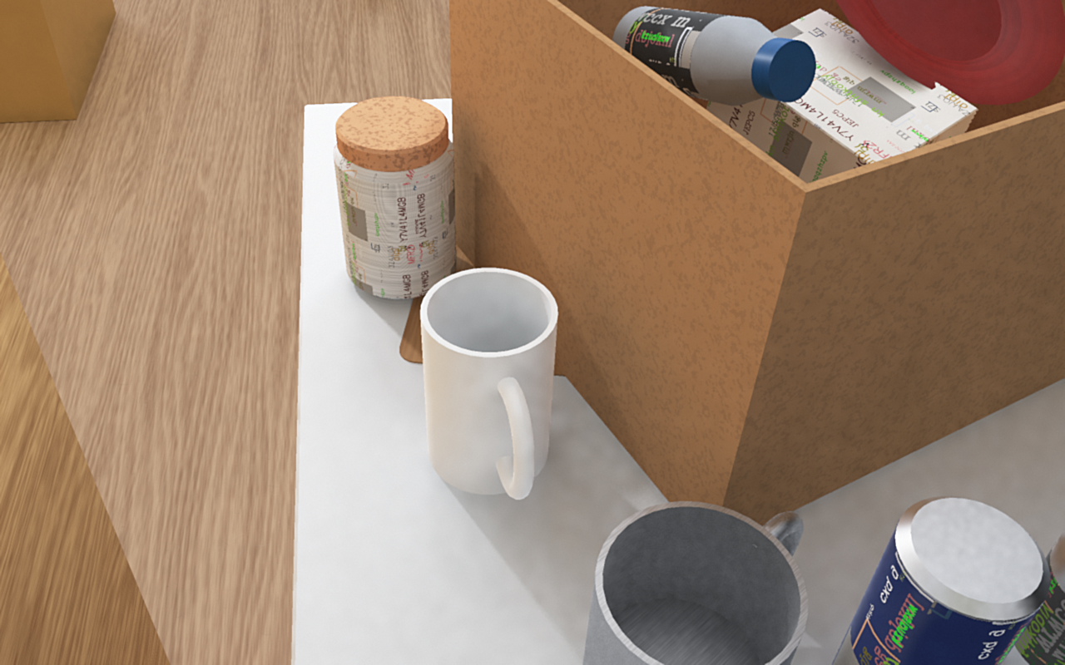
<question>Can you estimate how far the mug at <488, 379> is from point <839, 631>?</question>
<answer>0.209 m</answer>
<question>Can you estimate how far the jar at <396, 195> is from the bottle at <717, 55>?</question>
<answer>0.205 m</answer>
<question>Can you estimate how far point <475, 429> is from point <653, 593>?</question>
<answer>0.119 m</answer>
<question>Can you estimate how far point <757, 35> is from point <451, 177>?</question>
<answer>0.208 m</answer>
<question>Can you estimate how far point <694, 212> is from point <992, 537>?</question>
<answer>0.173 m</answer>
